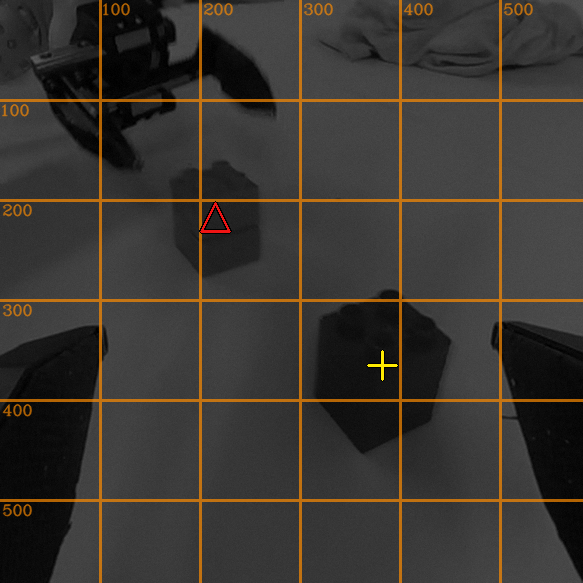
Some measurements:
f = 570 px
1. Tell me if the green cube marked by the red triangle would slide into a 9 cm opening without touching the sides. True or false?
true
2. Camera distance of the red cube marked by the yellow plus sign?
16.8 cm
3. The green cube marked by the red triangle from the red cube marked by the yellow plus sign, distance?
11.6 cm
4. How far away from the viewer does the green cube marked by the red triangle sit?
25.1 cm
